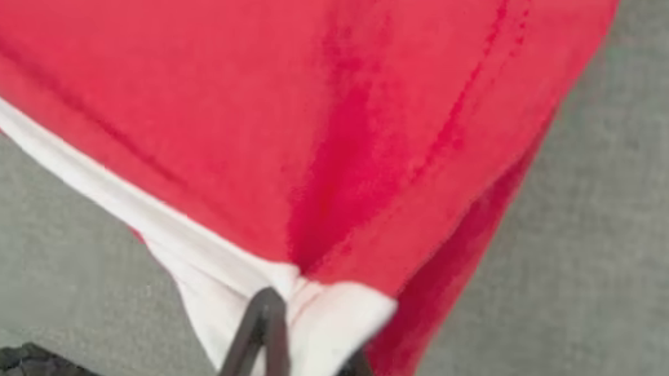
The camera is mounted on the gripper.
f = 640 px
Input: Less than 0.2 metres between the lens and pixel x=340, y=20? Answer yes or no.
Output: yes
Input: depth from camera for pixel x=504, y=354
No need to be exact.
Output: 14 centimetres
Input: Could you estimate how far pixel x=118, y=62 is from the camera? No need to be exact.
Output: 16 centimetres
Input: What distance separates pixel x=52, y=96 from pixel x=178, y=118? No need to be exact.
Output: 4 centimetres
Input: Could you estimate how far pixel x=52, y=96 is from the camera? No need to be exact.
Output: 16 centimetres
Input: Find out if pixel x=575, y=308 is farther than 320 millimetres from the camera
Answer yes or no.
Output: no
